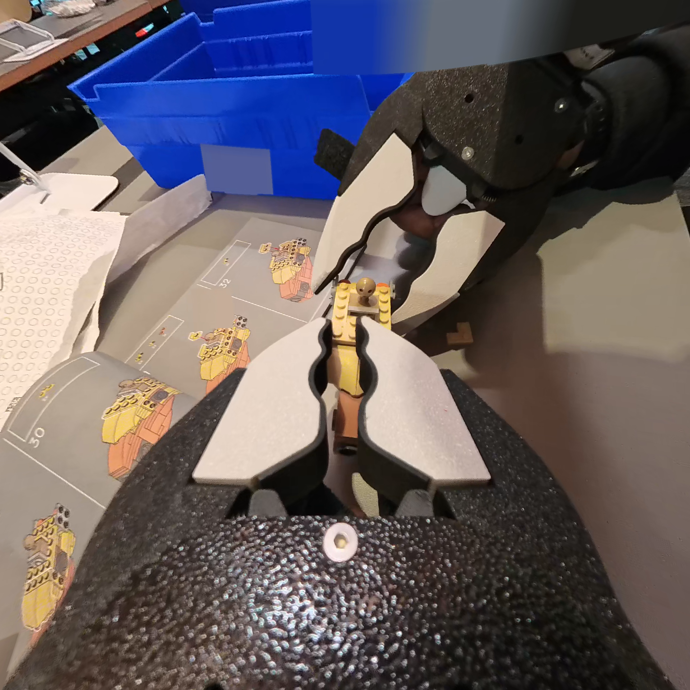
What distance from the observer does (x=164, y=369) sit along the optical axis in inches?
8.31

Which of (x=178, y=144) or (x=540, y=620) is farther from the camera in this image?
(x=178, y=144)

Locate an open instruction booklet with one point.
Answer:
(224,298)

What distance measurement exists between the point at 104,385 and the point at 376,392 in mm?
175

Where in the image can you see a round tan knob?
(365,287)

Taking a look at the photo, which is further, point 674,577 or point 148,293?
point 148,293

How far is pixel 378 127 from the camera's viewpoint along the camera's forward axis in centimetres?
14.8

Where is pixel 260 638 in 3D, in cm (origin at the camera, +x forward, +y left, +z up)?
(3.9, 1.1, -4.0)

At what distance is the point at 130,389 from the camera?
0.17 metres

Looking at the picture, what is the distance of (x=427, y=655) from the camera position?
0.04m

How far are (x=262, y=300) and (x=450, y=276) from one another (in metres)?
0.15

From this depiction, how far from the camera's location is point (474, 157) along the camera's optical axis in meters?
0.14

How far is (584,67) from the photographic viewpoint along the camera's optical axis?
121mm

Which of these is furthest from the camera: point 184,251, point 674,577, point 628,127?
point 184,251

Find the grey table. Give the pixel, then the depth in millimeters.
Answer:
(560, 373), 177 millimeters

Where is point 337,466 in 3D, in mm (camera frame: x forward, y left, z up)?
(167, 4, -70)

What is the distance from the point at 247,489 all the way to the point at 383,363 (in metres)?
0.05

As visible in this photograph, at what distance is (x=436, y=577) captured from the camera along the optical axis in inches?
1.78

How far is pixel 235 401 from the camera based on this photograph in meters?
0.08

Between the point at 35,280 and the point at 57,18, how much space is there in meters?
2.40
